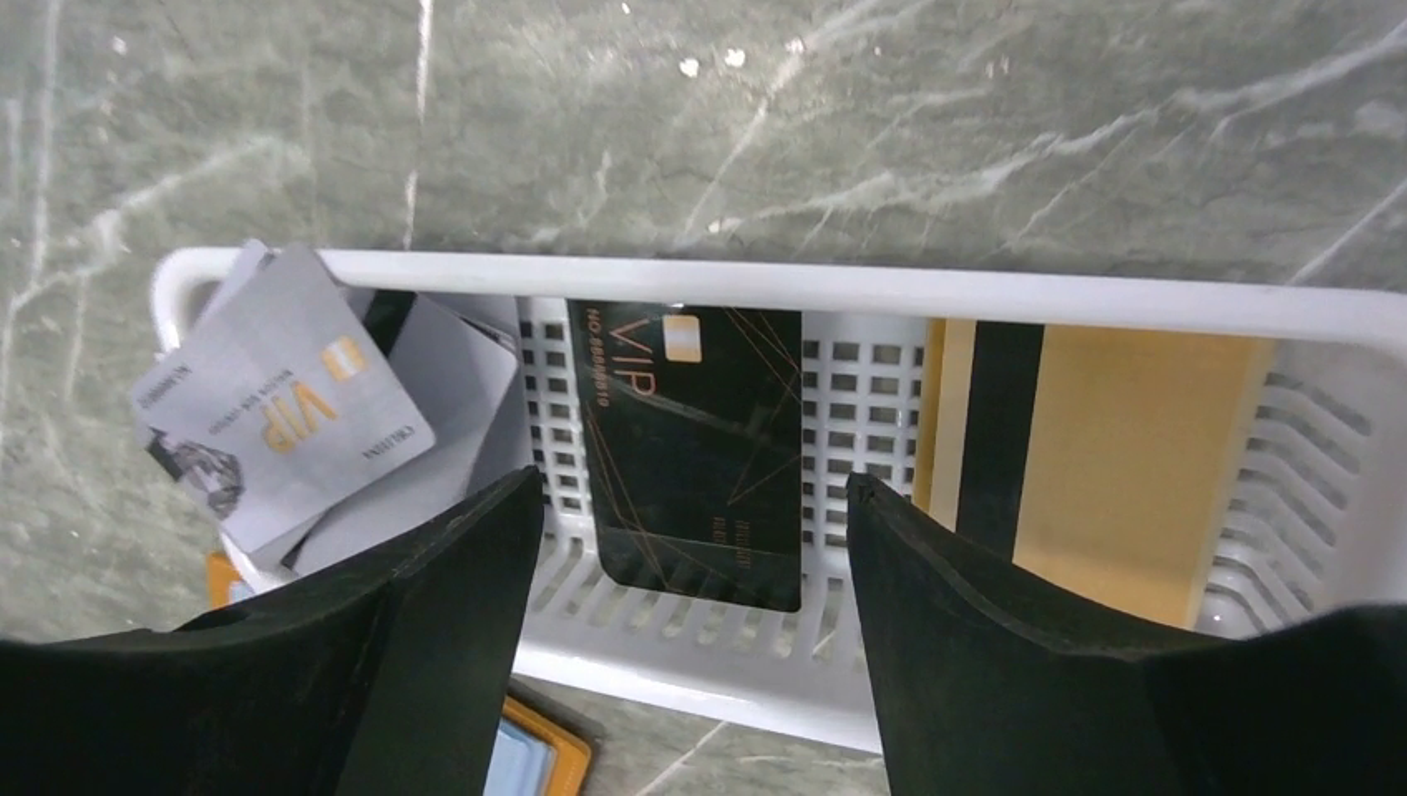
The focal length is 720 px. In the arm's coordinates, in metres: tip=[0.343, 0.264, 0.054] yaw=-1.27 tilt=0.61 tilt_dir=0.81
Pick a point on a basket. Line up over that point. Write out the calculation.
Basket: at (754, 667)
Spot straight below the gripper: (729, 436)
Gap right in the image ≈ 0.011 m
Gap up in the image ≈ -0.054 m
Image right, in the arm's axes = (cos(yaw), sin(yaw)) = (cos(-1.27), sin(-1.27)) = (0.296, -0.955)
Image up, in the arm's axes = (-sin(yaw), cos(yaw)) = (0.955, 0.296)
Move = gap right × image right + gap up × image up = 0.011 × (0.296, -0.955) + (-0.054) × (0.955, 0.296) = (-0.048, -0.026) m
Goal = tip + move = (0.343, 0.264) + (-0.048, -0.026) = (0.295, 0.238) m
Length of the move = √((-0.048)² + (-0.026)²) = 0.055 m
Lined up already (within 0.02 m)? 0.055 ≥ 0.02, so no
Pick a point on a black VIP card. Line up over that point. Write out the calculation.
Black VIP card: at (686, 368)
Spot straight below the gripper: (729, 436)
Gap right in the image ≈ -0.011 m
Gap up in the image ≈ 0.016 m
Image right, in the arm's axes = (cos(yaw), sin(yaw)) = (cos(-1.27), sin(-1.27)) = (0.296, -0.955)
Image up, in the arm's axes = (-sin(yaw), cos(yaw)) = (0.955, 0.296)
Move = gap right × image right + gap up × image up = -0.011 × (0.296, -0.955) + 0.016 × (0.955, 0.296) = (0.012, 0.015) m
Goal = tip + move = (0.343, 0.264) + (0.012, 0.015) = (0.355, 0.279) m
Length of the move = √(0.012² + 0.015²) = 0.019 m
Lined up already (within 0.02 m)? 0.019 < 0.02, so yes
